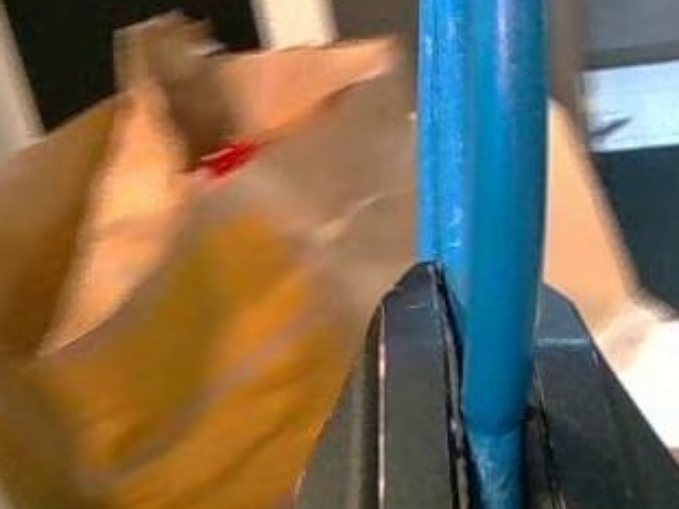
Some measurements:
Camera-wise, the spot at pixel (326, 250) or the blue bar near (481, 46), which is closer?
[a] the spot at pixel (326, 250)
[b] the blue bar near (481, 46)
[b]
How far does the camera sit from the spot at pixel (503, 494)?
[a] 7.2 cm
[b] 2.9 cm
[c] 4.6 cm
[a]
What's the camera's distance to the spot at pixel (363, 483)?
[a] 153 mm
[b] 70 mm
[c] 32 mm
[b]
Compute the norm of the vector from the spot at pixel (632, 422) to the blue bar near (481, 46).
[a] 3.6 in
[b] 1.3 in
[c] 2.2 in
[b]
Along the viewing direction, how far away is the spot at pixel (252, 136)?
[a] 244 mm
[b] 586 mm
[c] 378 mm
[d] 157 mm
[c]
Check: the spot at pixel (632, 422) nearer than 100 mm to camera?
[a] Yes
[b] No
[a]
